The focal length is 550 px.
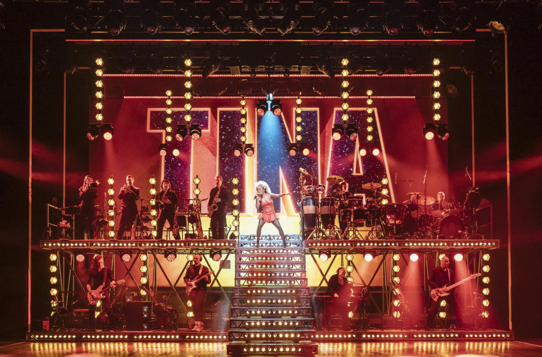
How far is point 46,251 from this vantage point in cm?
1266

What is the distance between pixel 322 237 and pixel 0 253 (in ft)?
23.3

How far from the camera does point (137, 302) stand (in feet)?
37.6

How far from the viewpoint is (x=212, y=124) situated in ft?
48.8

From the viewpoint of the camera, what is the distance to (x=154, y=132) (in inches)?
582

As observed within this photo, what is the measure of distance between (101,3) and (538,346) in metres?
11.3

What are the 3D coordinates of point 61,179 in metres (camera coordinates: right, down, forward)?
(-5.09, 0.03, 13.42)

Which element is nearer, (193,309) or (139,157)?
(193,309)

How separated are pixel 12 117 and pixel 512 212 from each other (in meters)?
11.5

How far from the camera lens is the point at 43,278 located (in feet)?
41.2

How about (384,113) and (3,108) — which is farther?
(384,113)

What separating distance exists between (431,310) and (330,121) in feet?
18.7

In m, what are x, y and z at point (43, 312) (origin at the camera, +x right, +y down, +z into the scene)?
(-5.12, 3.02, 12.43)

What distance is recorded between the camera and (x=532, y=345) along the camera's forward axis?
10.7 meters

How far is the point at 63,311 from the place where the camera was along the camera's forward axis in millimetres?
11703

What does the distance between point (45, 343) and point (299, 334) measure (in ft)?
16.7

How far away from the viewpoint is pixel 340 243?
38.5ft

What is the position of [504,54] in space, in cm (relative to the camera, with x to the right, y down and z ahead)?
(538, -286, 1273)

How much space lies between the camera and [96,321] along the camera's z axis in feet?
37.9

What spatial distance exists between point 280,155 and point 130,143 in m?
4.00
